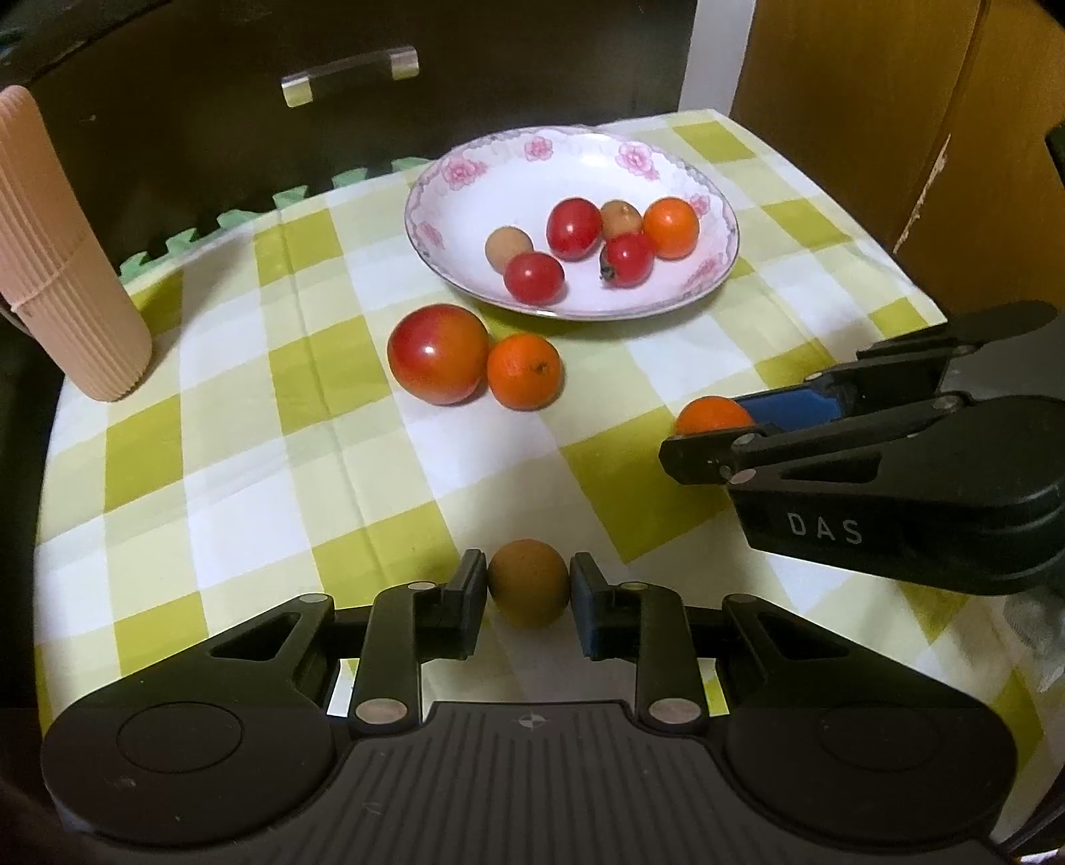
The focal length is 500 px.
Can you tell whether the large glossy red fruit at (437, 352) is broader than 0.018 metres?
yes
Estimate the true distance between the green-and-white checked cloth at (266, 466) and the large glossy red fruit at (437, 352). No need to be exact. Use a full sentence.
Between the green-and-white checked cloth and the large glossy red fruit at (437, 352), the distance is 0.09 metres.
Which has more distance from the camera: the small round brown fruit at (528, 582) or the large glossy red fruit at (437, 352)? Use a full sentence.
Of the large glossy red fruit at (437, 352) and the small round brown fruit at (528, 582), the more remote from the camera is the large glossy red fruit.
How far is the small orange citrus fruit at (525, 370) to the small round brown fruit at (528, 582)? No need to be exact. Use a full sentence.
The vector from the small orange citrus fruit at (525, 370) to the small round brown fruit at (528, 582) has a length of 0.09 metres.
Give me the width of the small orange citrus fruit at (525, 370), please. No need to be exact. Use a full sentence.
The breadth of the small orange citrus fruit at (525, 370) is about 0.03 metres.
